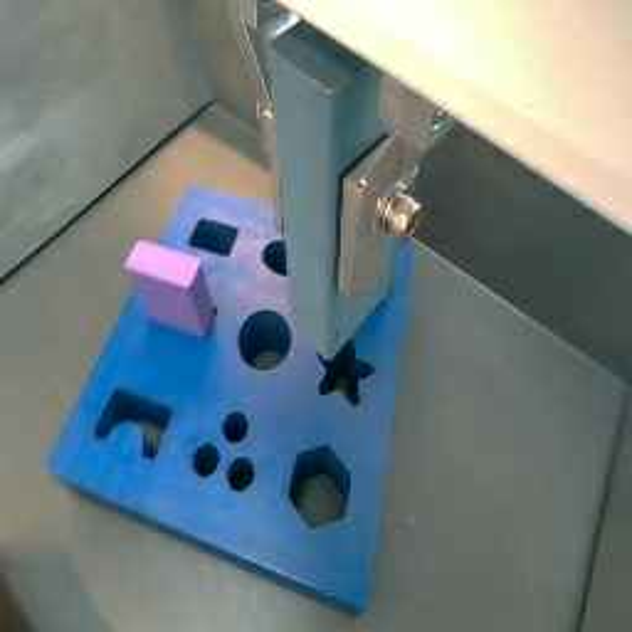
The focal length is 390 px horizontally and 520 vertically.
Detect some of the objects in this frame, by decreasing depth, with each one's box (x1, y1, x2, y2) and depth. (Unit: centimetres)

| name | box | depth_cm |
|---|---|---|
| blue shape sorting board | [49, 188, 412, 612] | 27.5 |
| purple block | [126, 242, 215, 336] | 27.4 |

